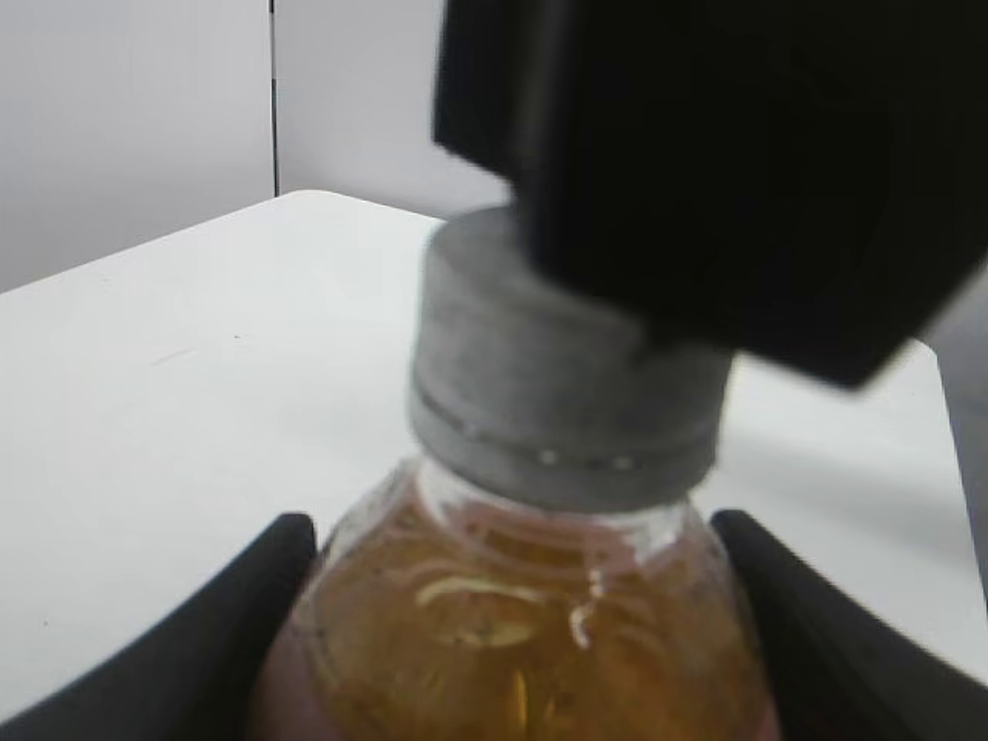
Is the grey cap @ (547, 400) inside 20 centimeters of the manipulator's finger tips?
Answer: yes
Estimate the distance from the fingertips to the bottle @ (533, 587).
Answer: 0.045 meters
